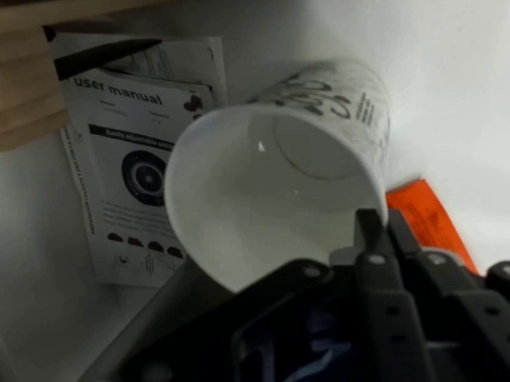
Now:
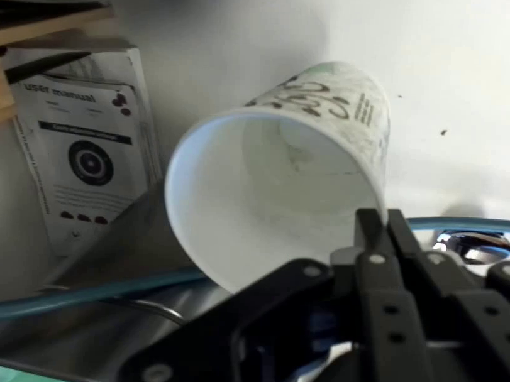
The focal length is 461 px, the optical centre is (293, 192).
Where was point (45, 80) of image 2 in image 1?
[102, 75]
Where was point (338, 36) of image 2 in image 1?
[509, 28]
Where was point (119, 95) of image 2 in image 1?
[193, 97]
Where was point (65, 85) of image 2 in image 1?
[126, 82]
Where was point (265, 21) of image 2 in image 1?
[402, 4]
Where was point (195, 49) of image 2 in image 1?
[298, 41]
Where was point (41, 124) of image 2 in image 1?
[91, 128]
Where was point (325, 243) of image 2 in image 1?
out of view
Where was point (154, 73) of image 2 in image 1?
[239, 70]
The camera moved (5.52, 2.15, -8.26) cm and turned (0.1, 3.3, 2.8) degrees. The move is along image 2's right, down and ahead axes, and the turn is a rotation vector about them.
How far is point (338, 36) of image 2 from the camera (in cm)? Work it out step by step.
Match in image 1: (509, 28)
Lens distortion: small
Without the rotation = (509, 28) rotated by (-0.1, -3.3, -2.8) degrees = (469, 23)
Shift in x = 469 - 338 = 131 px
Pixels from centre = 469 - 293 = 176 px
Depth = (focal length · move right - pixels from centre · move ahead) / shift = (461 · 5.52 - 176 · (-8.26)) / 131 = (2544.72 - (-1453.76)) / 131 = 3998.48 / 131 = 30.5 cm
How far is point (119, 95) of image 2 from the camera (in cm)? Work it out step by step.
Match in image 1: (193, 97)
Lens distortion: small
Without the rotation = (193, 97) rotated by (-0.1, -3.3, -2.8) degrees = (160, 102)
Shift in x = 160 - 119 = 41 px
Pixels from centre = 160 - 293 = -133 px
Depth = (focal length · move right - pixels from centre · move ahead) / shift = (461 · 5.52 - (-133) · (-8.26)) / 41 = (2544.72 - 1098.58) / 41 = 1446.14 / 41 = 35.3 cm
